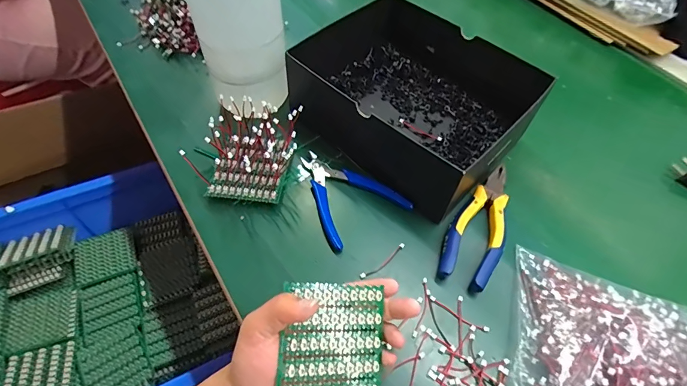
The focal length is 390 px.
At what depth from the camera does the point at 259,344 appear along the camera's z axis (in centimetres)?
26.8

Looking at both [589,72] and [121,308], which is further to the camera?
[589,72]

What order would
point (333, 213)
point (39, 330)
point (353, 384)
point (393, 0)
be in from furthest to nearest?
point (39, 330) > point (393, 0) > point (333, 213) > point (353, 384)

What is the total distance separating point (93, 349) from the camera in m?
0.547

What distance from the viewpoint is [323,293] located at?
29.1 cm

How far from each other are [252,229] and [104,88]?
903 millimetres

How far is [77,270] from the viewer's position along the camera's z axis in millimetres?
644

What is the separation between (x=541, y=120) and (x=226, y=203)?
686 millimetres

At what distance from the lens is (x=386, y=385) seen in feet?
1.062

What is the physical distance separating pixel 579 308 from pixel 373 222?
20.1cm

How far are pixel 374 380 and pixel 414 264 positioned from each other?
12.3 cm

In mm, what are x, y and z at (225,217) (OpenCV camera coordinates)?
(-126, 27, 414)

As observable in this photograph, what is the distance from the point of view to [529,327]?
357 mm

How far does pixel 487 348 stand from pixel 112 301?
541mm

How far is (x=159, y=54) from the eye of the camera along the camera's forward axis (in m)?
0.556

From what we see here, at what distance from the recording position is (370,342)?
0.302 m

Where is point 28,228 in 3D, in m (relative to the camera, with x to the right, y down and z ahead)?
(-0.522, 0.058, 0.644)

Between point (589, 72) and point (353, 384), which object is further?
point (589, 72)

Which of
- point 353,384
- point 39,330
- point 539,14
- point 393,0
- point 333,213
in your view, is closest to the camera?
point 353,384

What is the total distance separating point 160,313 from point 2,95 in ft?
3.096

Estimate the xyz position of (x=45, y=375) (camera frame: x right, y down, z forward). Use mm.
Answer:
(-403, 247, 526)

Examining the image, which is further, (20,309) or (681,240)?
(681,240)

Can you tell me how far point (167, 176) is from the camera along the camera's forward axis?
1.445ft
